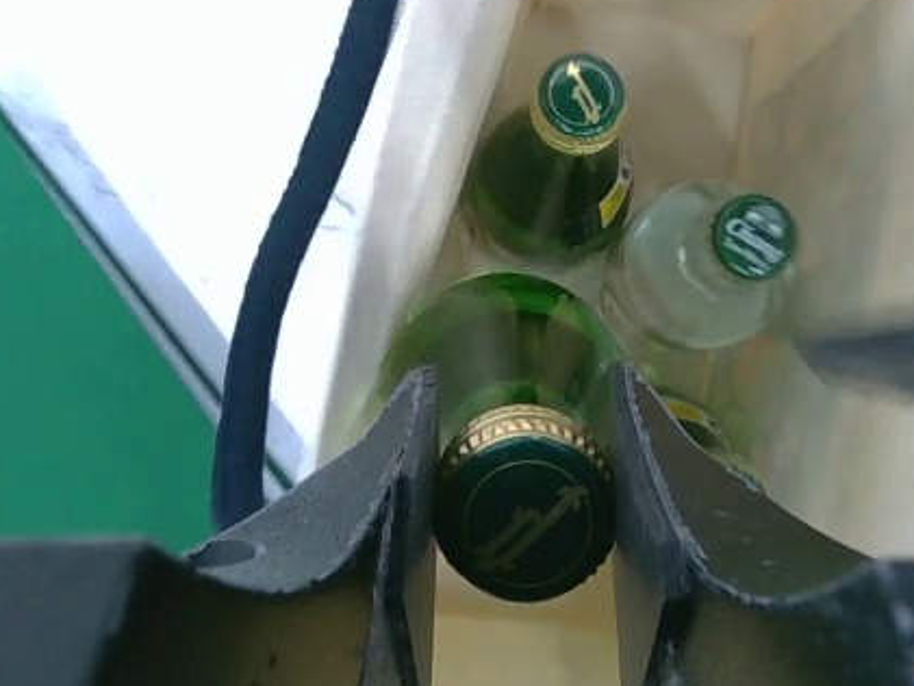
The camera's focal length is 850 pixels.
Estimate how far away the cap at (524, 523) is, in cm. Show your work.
Actual size: about 2.7 cm
Edges: (524, 404), (524, 600)
Apparent size = 600 - 404 = 196 px
Depth = focal length * actual size / apparent size = 850 * 2.7 / 196 = 11.7 cm
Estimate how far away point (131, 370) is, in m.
0.365
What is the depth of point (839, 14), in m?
0.325
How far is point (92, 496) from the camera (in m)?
0.354
